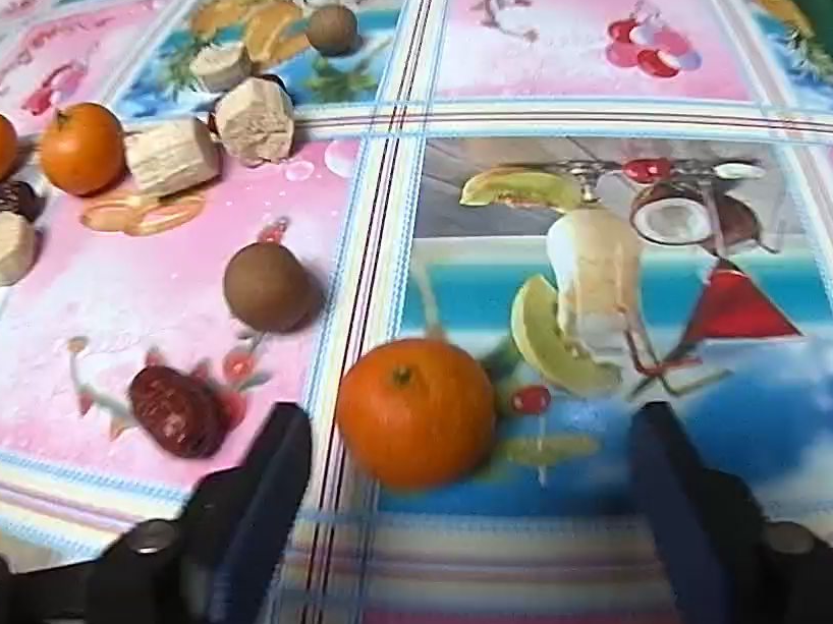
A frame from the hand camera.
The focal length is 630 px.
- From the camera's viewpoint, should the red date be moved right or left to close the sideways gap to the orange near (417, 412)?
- right
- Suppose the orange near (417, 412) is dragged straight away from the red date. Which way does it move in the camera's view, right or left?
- right
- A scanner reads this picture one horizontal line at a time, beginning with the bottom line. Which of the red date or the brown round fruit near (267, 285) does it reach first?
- the red date
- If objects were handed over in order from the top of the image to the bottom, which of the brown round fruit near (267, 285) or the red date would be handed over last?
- the red date
